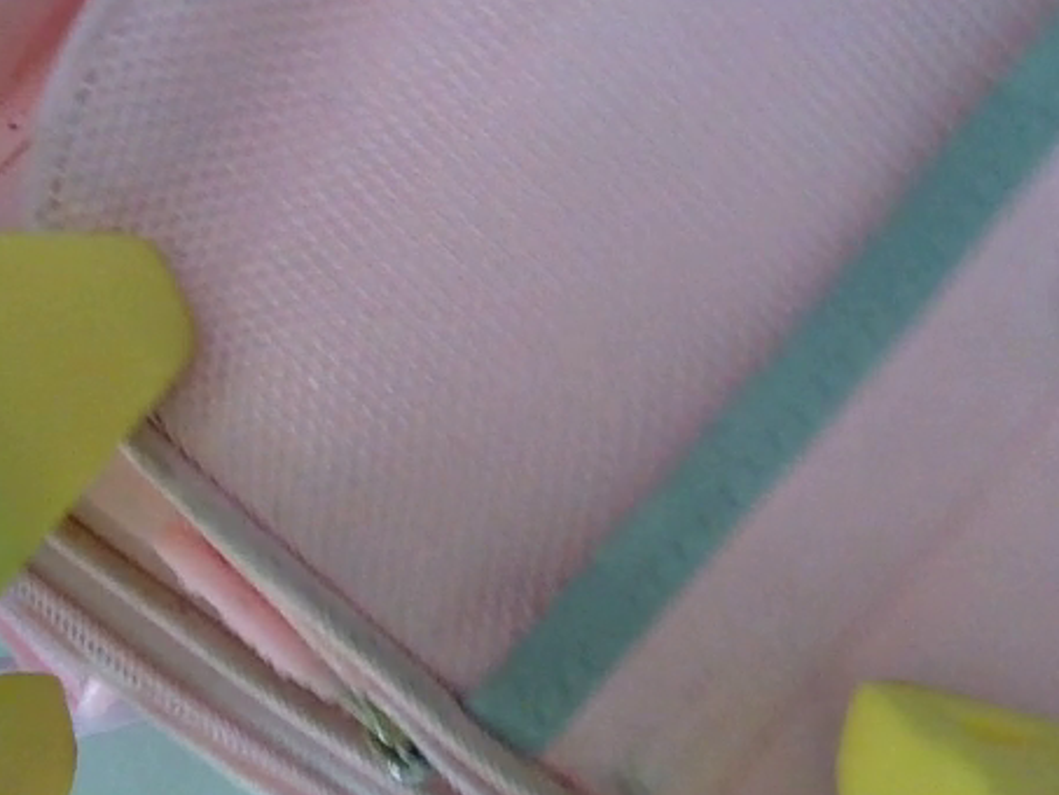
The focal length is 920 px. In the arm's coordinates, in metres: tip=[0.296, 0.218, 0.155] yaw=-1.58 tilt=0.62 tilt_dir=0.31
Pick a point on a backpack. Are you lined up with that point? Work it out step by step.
Backpack: at (672, 230)
Spot straight below the gripper: (466, 712)
Offset right in the image ≈ 0.023 m
Offset up in the image ≈ 0.052 m
Image right, in the arm's axes = (cos(yaw), sin(yaw)) = (cos(-1.58), sin(-1.58)) = (-0.009, -1.000)
Image up, in the arm's axes = (-sin(yaw), cos(yaw)) = (1.000, -0.009)
Move = offset right × image right + offset up × image up = 0.023 × (-0.009, -1.000) + 0.052 × (1.000, -0.009) = (0.052, -0.023) m
New position = tip + move = (0.296, 0.218) + (0.052, -0.023) = (0.348, 0.195) m
Length of the move = √(0.052² + (-0.023)²) = 0.057 m
Lined up (within 0.02 m)? 0.057 ≥ 0.02, so no
